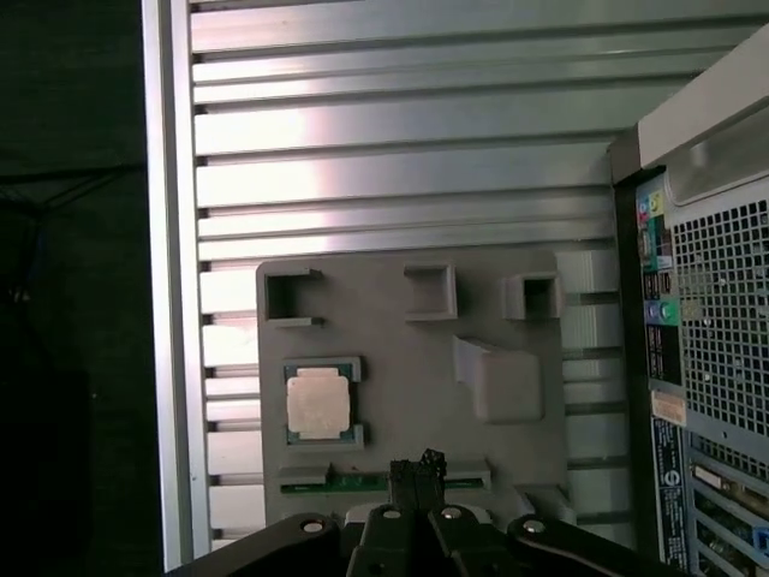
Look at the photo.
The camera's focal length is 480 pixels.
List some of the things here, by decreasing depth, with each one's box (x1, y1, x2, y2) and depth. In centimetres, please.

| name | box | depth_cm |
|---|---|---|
| gray plastic block | [257, 246, 567, 527] | 34.3 |
| gray plastic block | [404, 262, 458, 322] | 34.2 |
| gray plastic block | [501, 270, 565, 321] | 33.6 |
| gray plastic block | [257, 268, 323, 328] | 33.4 |
| gray plastic block | [282, 356, 363, 383] | 33.2 |
| gray plastic block | [286, 423, 365, 453] | 33.0 |
| green RAM module | [281, 474, 483, 494] | 32.8 |
| gray plastic block | [279, 465, 329, 487] | 32.2 |
| gray plastic block | [512, 488, 537, 518] | 31.7 |
| computer tower | [609, 28, 769, 577] | 26.9 |
| gray plastic block | [454, 338, 544, 424] | 20.2 |

